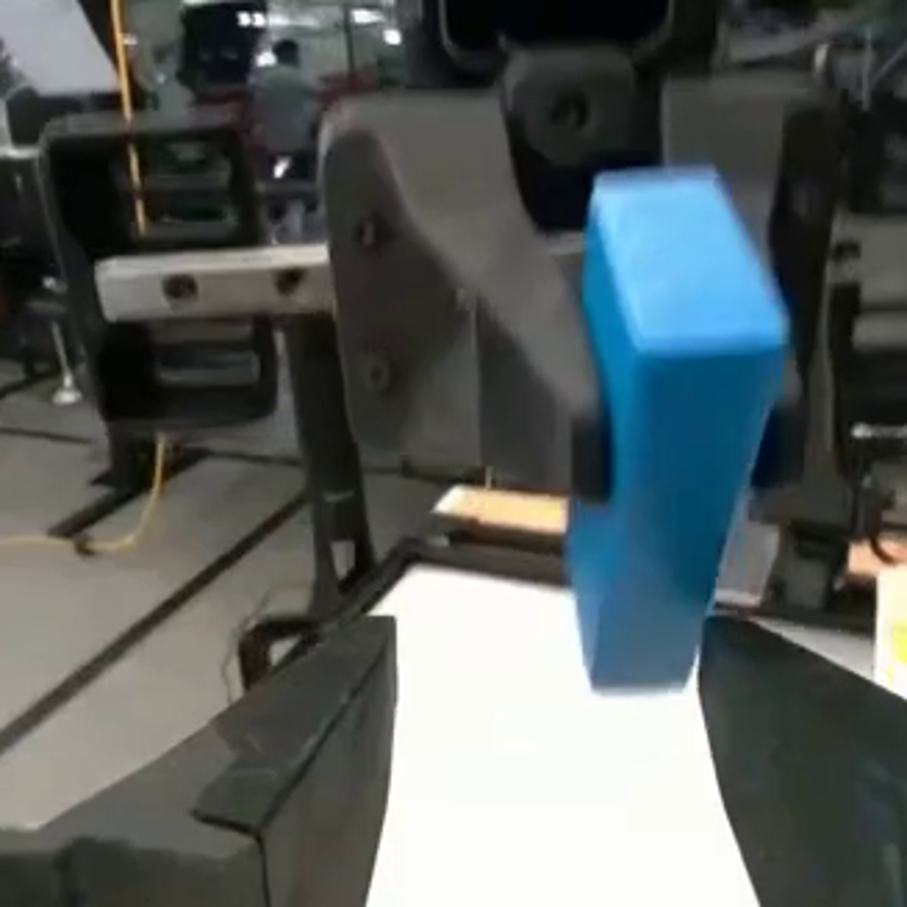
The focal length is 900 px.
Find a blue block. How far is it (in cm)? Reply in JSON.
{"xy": [686, 320], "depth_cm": 7.8}
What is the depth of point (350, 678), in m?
0.087
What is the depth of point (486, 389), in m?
0.118
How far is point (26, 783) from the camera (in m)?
2.221
